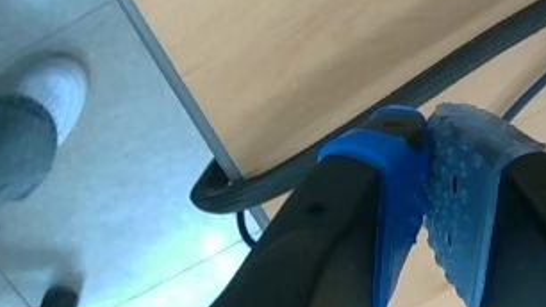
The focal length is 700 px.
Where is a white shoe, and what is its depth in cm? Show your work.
Location: (54, 84)
Edges: (36, 63), (79, 115)
Apparent size = sqrt((79 - 36)**2 + (115 - 63)**2) = 67 px
Actual size ~ 10.0 cm
Distance from the camera = focal length * actual size / apparent size = 700 * 10.0 / 67 = 104.5 cm
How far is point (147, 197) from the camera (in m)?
1.138
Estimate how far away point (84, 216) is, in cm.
114.0
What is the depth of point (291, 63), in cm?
37.2
